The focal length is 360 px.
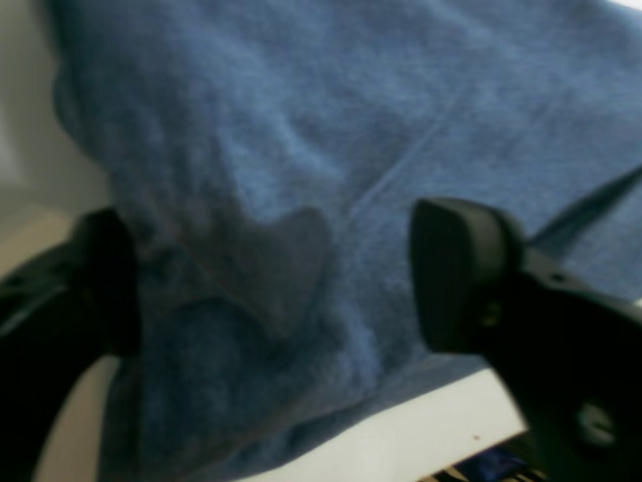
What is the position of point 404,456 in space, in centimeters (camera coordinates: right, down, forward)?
(3.7, 9.6, 16.3)

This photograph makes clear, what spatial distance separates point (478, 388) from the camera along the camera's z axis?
179 millimetres

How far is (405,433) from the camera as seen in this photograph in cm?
16.3

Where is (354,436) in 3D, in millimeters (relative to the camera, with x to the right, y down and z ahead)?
(14, 83, 154)

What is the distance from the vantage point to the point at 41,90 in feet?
0.34

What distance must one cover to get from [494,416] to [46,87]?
8.97 inches

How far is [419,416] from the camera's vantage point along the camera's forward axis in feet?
0.55

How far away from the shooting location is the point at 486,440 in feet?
0.59

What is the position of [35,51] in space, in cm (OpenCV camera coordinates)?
(-8.8, -5.8, 10.5)

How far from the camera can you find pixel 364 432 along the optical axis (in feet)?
0.51

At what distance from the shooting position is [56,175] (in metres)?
0.11

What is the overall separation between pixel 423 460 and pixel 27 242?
7.12 inches

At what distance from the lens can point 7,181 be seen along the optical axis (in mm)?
103

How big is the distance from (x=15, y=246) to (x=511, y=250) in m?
0.14

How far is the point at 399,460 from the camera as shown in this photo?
0.16m
